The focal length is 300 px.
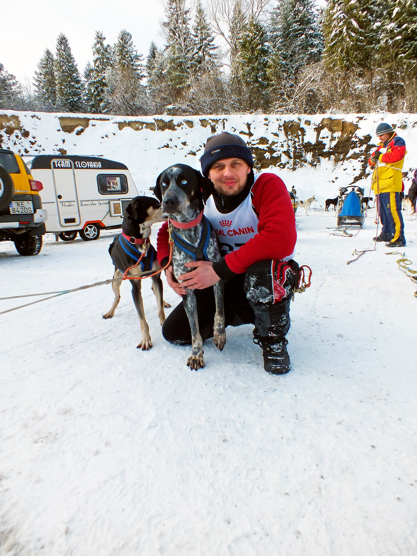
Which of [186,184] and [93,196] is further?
[93,196]

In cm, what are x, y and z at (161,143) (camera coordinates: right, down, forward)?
(-250, -707, 1572)

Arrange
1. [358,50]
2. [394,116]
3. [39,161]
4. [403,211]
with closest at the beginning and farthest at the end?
1. [39,161]
2. [403,211]
3. [394,116]
4. [358,50]

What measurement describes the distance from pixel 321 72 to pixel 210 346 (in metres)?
23.7

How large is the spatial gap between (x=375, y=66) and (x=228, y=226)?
22.4 metres

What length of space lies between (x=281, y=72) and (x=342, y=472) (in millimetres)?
27198

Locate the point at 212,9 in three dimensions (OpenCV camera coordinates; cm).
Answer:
(35, -2118, 2353)

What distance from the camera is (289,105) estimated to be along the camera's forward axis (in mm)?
20375

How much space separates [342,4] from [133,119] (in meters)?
15.3

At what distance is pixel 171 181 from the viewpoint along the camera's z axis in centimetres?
179

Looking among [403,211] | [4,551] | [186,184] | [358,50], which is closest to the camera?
[4,551]

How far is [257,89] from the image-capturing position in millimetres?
23406

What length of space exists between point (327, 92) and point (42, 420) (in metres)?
22.9

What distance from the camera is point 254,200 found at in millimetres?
1712

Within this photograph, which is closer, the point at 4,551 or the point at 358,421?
the point at 4,551

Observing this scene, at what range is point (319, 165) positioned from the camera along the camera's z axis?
607 inches

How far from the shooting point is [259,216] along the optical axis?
1.64 m

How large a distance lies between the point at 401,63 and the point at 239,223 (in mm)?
21229

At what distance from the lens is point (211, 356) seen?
1870 mm

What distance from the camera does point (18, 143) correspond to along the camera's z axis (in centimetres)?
1443

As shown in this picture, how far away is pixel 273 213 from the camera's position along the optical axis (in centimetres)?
155

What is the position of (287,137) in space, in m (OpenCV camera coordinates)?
(4.15, -7.43, 15.76)

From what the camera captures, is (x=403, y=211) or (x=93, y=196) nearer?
(x=93, y=196)
